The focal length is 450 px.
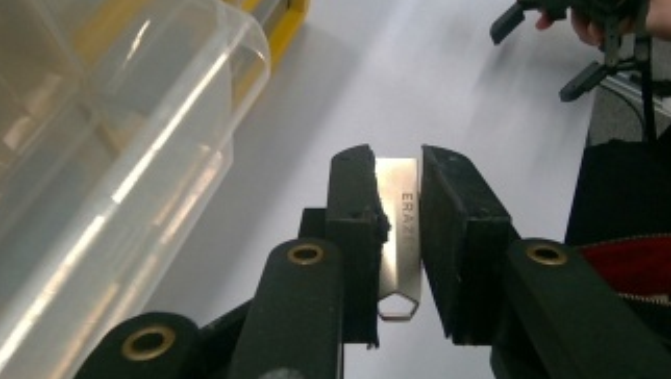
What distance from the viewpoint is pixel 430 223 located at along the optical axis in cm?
9.5

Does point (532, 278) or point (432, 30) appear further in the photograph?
point (432, 30)

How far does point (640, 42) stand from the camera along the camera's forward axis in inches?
14.79

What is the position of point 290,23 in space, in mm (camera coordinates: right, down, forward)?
(-44, -166, 450)

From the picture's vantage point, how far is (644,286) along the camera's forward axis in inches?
15.73

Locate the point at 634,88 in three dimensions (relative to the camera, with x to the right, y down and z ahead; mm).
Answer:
(1004, -340, 1468)

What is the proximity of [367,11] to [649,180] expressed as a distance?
34.2 centimetres

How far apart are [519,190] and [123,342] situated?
43.6 centimetres

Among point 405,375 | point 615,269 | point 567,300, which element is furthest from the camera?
point 615,269

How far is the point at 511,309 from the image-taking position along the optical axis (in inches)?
2.98

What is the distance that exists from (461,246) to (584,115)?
48.9cm

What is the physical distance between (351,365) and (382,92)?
262 millimetres

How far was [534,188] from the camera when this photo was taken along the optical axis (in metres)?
0.45

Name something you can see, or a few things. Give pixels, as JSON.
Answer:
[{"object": "clear plastic drawer", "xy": [65, 157]}]

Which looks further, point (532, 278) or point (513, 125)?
point (513, 125)

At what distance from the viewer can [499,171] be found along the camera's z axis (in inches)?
17.56

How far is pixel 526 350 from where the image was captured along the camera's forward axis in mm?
73

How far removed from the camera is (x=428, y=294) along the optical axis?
38.8 centimetres
